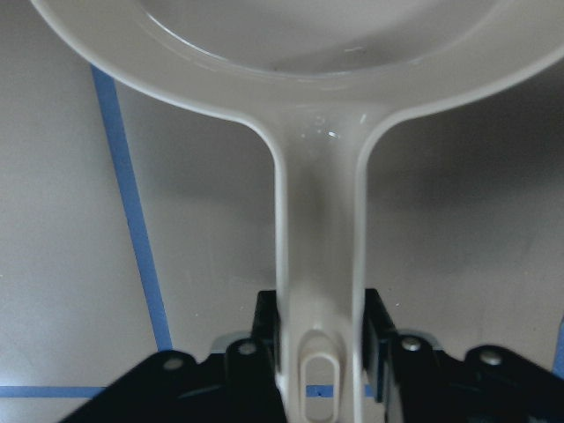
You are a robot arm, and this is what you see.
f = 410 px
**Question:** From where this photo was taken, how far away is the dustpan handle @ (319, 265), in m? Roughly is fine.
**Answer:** 0.16 m.

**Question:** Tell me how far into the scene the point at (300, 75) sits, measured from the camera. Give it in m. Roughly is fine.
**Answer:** 0.19 m.

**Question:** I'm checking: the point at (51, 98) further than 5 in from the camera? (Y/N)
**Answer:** Y.

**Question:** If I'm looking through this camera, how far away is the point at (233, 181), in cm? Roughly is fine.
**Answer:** 21 cm.

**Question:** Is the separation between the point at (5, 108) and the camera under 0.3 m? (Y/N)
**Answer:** Y.

